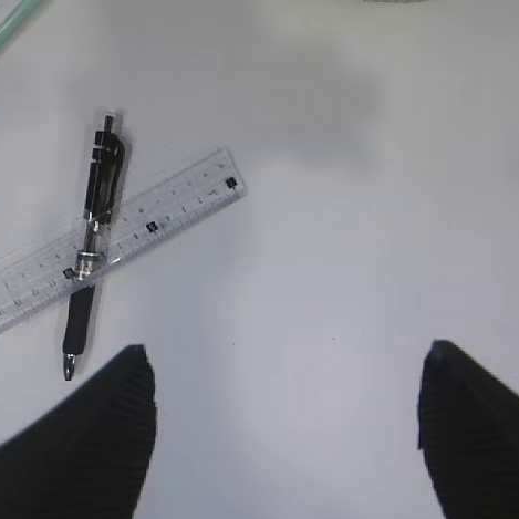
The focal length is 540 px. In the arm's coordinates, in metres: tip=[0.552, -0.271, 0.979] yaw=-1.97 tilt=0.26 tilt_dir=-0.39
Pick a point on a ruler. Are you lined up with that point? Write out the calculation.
Ruler: at (23, 282)
Spot straight below the gripper: (279, 235)
Offset right in the image ≈ -0.136 m
Offset up in the image ≈ -0.022 m
Image right, in the arm's axes = (cos(yaw), sin(yaw)) = (cos(-1.97), sin(-1.97)) = (-0.389, -0.921)
Image up, in the arm's axes = (-sin(yaw), cos(yaw)) = (0.921, -0.389)
Move = offset right × image right + offset up × image up = -0.136 × (-0.389, -0.921) + (-0.022) × (0.921, -0.389) = (0.033, 0.134) m
New position = tip + move = (0.552, -0.271) + (0.033, 0.134) = (0.585, -0.137) m
Distance to move = √(0.033² + 0.134²) = 0.138 m
Lined up (within 0.02 m)? 0.138 ≥ 0.02, so no
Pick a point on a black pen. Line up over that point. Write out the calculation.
Black pen: at (109, 152)
Spot straight below the gripper: (279, 235)
Offset right in the image ≈ -0.092 m
Offset up in the image ≈ 0.047 m
Image right, in the arm's axes = (cos(yaw), sin(yaw)) = (cos(-1.97), sin(-1.97)) = (-0.389, -0.921)
Image up, in the arm's axes = (-sin(yaw), cos(yaw)) = (0.921, -0.389)
Move = offset right × image right + offset up × image up = -0.092 × (-0.389, -0.921) + 0.047 × (0.921, -0.389) = (0.079, 0.066) m
New position = tip + move = (0.552, -0.271) + (0.079, 0.066) = (0.631, -0.205) m
Distance to move = √(0.079² + 0.066²) = 0.103 m
Already lined up (within 0.02 m)? 0.103 ≥ 0.02, so no
